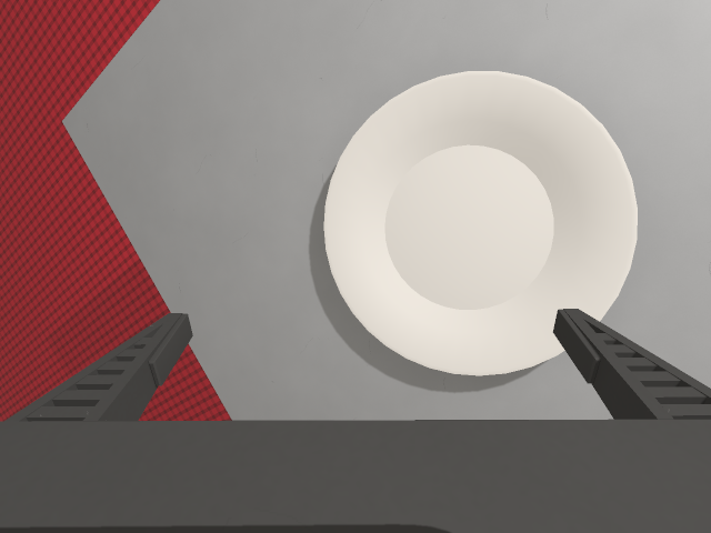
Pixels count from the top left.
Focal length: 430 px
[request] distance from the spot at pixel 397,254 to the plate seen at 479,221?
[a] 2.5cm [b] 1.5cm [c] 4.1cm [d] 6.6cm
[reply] d
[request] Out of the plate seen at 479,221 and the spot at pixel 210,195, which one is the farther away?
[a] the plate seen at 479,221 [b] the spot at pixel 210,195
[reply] b
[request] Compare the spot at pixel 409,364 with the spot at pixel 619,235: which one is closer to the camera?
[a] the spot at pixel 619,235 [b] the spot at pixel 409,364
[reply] a
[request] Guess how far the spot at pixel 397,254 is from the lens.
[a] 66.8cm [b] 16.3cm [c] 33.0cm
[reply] c
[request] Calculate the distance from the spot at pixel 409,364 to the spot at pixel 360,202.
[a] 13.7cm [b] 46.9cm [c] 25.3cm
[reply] a
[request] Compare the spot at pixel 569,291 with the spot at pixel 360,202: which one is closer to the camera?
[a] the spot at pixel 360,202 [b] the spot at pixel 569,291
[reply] b
